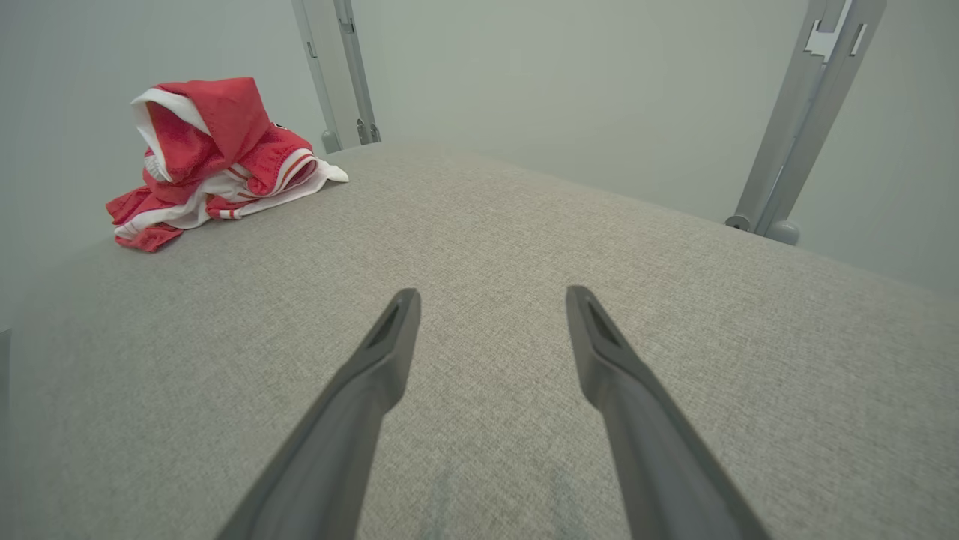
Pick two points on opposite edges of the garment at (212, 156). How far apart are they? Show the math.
Real size ≈ 12.1 cm
Opposite edges: (186, 82), (235, 218)
Size in the image = √((235 - 186)² + (218 - 82)²) = 145 px
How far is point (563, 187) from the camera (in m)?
0.394
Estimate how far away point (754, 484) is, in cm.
14.2
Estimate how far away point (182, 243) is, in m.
0.341
